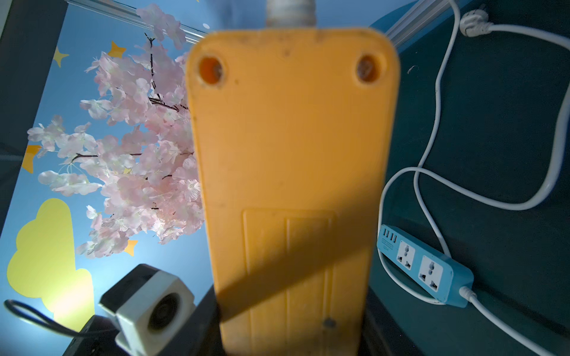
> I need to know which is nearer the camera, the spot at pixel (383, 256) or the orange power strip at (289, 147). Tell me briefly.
Going with the orange power strip at (289, 147).
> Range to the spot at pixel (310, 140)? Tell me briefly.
Maybe 56 mm.
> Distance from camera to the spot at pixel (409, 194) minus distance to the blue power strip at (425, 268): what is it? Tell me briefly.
Looks like 94 mm.
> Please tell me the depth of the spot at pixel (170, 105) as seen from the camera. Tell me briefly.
Close to 375 mm.
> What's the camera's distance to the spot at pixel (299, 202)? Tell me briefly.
I'd say 62 mm.
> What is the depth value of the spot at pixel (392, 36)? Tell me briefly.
About 420 mm from the camera.
